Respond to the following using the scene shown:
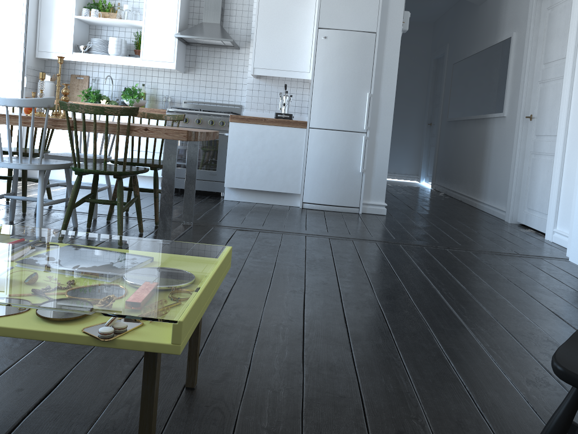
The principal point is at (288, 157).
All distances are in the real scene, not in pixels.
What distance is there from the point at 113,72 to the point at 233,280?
13.7ft

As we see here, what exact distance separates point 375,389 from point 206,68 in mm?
4822

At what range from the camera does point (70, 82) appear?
19.3 ft

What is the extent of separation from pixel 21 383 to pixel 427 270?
7.44ft

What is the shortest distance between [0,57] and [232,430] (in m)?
15.0

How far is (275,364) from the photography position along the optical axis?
1.63m

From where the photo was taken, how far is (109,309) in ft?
27.1

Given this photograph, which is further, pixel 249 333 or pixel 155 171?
pixel 155 171

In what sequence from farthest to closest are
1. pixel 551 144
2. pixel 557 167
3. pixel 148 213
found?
pixel 551 144 → pixel 557 167 → pixel 148 213

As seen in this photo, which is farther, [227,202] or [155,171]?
[227,202]

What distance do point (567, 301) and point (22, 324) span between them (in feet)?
8.64

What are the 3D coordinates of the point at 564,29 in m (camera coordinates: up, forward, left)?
(1.20, 4.63, -2.57)

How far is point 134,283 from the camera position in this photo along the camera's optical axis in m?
7.73

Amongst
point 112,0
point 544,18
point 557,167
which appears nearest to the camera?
point 557,167

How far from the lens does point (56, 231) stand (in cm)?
488

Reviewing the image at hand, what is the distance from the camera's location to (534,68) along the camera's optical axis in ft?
17.0

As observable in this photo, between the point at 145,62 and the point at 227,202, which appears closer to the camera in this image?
the point at 227,202

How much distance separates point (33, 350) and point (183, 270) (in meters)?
5.91

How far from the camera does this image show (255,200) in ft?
16.8

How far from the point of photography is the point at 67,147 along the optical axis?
17.8 feet

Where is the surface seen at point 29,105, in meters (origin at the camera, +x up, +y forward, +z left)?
(0.29, 2.81, 1.46)

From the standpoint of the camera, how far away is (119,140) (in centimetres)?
541

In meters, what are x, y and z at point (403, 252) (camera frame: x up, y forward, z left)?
(-0.66, 3.43, -0.79)
